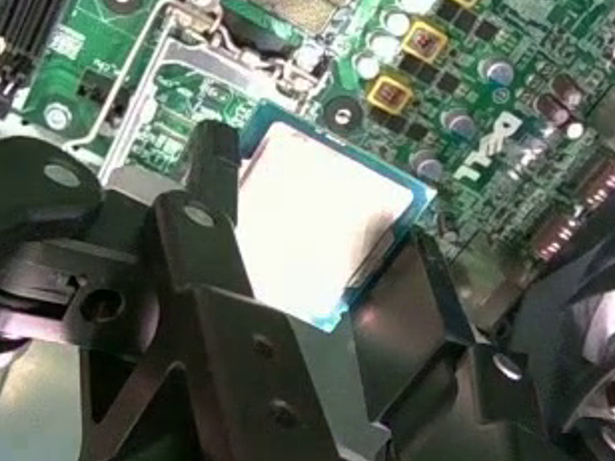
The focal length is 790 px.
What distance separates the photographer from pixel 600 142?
0.261m

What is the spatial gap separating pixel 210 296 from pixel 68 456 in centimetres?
8.7

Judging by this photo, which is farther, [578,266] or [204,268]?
[578,266]

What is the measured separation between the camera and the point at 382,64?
0.241m

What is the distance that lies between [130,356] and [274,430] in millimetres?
41

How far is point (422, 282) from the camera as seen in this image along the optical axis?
0.144 meters

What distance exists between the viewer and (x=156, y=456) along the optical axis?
0.246 feet

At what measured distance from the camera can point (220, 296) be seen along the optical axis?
0.092m

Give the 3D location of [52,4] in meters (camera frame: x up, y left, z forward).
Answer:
(0.063, 0.072, 0.220)

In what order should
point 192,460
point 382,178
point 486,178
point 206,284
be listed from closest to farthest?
point 192,460 < point 206,284 < point 382,178 < point 486,178

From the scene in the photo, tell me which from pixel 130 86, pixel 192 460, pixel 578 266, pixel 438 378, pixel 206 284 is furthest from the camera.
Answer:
pixel 130 86

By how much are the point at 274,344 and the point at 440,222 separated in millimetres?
186

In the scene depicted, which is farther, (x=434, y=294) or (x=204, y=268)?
(x=434, y=294)

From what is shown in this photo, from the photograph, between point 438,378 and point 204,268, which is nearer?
point 204,268

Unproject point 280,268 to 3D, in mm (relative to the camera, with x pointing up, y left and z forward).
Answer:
(-8, 5, 155)

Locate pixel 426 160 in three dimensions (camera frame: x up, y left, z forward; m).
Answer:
(0.022, -0.037, 0.251)

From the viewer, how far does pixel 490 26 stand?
0.780 ft

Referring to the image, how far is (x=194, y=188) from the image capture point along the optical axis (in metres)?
0.124

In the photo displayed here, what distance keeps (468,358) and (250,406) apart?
0.182 feet

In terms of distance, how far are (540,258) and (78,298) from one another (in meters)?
0.198

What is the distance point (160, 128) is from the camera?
24.8cm

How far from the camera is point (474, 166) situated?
0.860 feet

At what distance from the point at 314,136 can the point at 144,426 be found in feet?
0.228
